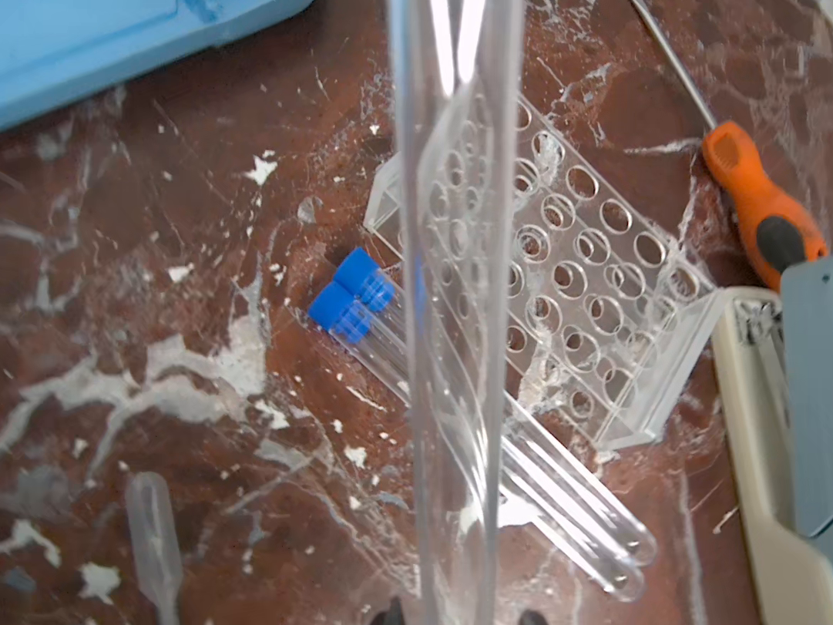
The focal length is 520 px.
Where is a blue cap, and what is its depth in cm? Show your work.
Pixel: (362, 279)
Edge pixels: (343, 260), (389, 303)
Size in pixels = sqrt((389 - 343)^2 + (303 - 260)^2) = 63 px
Physical size: about 2.2 cm
Distance = focal length * physical size / size in pixels = 520 * 2.2 / 63 = 18.2 cm
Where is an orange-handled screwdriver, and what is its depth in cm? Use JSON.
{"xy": [783, 237], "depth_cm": 25.5}
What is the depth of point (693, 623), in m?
0.21
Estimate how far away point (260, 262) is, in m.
0.20
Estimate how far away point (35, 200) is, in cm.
17.6
